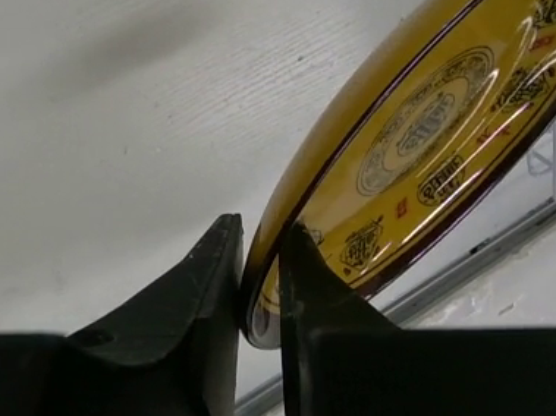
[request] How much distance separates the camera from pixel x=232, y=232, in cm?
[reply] around 13.2 cm
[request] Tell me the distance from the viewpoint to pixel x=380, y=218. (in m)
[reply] around 0.198 m
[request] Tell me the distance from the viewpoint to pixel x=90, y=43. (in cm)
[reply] around 27.1 cm
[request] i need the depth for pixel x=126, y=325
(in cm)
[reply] around 8.1 cm
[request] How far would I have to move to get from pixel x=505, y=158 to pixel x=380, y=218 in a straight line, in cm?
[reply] around 5.4 cm
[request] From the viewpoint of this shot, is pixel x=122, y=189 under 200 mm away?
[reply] no
